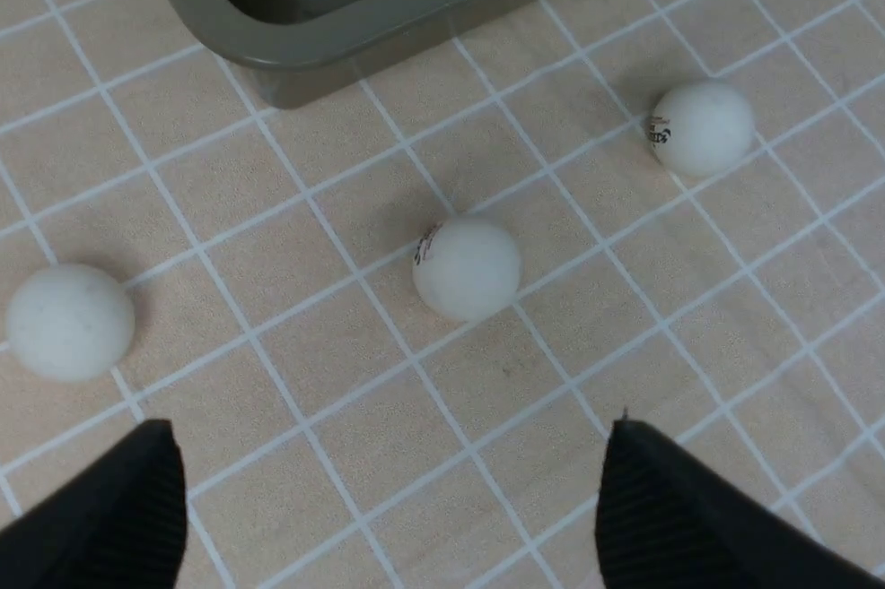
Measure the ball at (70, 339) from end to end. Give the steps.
True size: about 3.8 cm
Edges: (70, 264), (70, 381)
Size in the image = 381 - 264 = 117 px
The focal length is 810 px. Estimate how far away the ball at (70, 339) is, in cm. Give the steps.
Depth = focal length * true size / size in the image = 810 * 3.8 / 117 = 26.3 cm
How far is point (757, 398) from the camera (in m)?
0.320
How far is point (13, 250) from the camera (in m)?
0.298
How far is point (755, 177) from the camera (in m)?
0.354
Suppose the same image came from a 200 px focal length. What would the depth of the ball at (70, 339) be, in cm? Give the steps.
Depth = focal length * true size / size in the image = 200 * 3.8 / 117 = 6.5 cm
